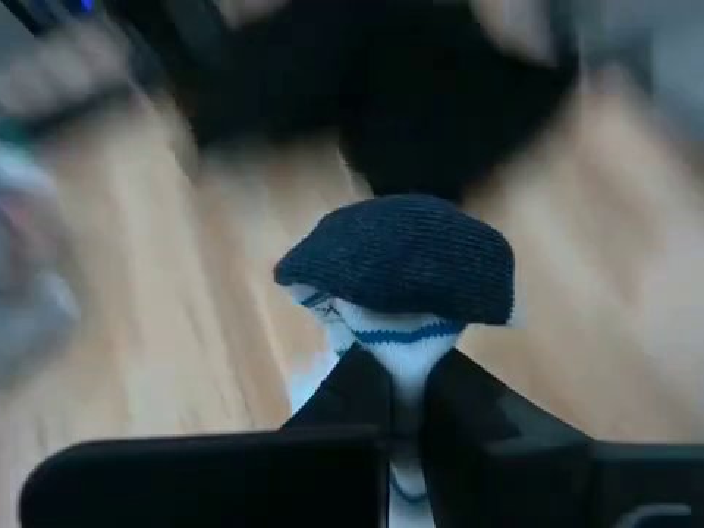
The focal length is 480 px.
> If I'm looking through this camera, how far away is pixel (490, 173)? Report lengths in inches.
The depth of pixel (490, 173) is 15 inches.
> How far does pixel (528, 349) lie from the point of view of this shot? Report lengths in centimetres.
Pixel (528, 349) lies at roughly 32 centimetres from the camera.
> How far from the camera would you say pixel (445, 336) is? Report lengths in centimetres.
The distance from the camera to pixel (445, 336) is 9 centimetres.
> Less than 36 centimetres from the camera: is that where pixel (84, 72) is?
no
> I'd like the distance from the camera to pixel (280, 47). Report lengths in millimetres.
The distance from the camera to pixel (280, 47) is 399 millimetres.
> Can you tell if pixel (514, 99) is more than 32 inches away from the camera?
no
